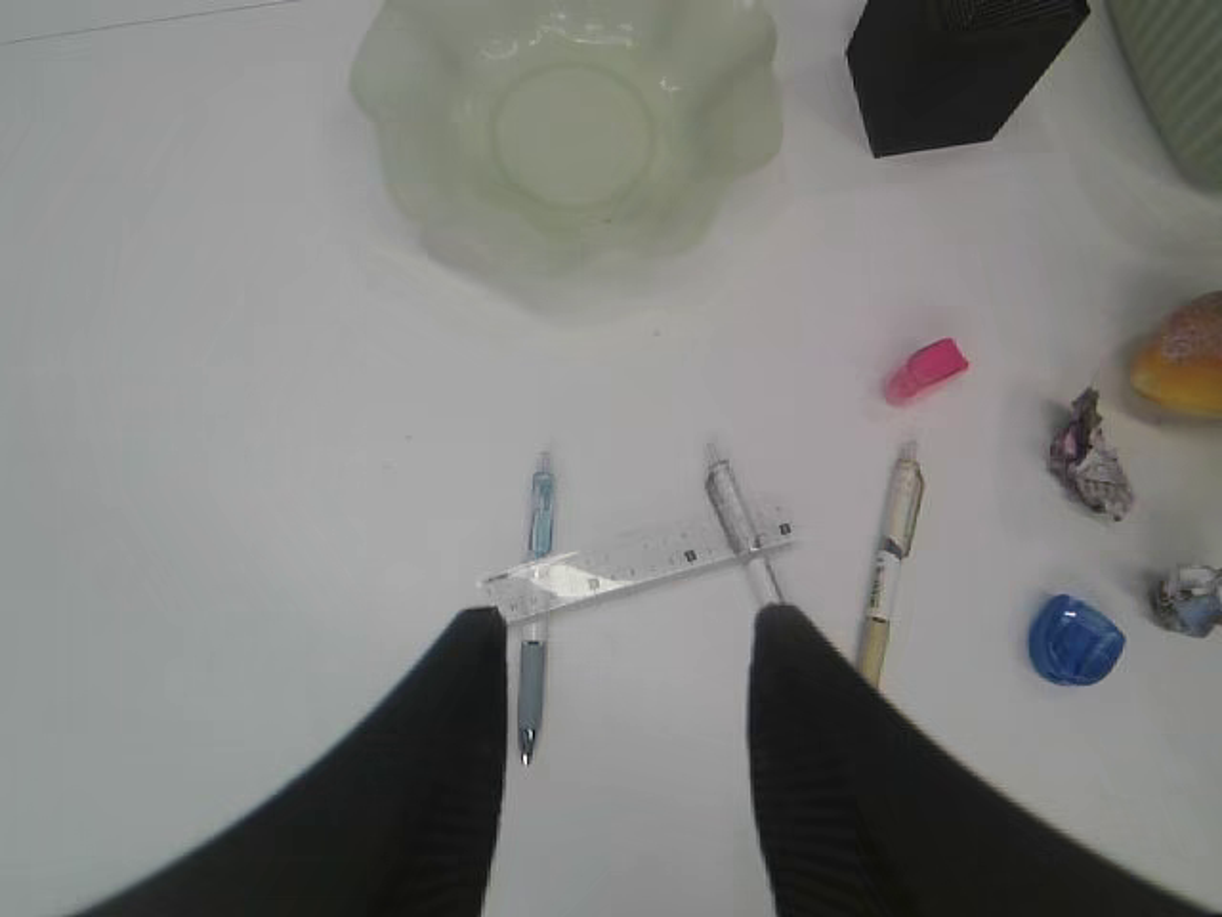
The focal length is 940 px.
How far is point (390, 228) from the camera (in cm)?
51.5
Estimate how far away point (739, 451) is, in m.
0.490
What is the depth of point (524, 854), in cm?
43.6
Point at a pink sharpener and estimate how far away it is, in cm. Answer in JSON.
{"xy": [940, 362], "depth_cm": 46.9}
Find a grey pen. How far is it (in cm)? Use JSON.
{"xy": [531, 669], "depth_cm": 44.8}
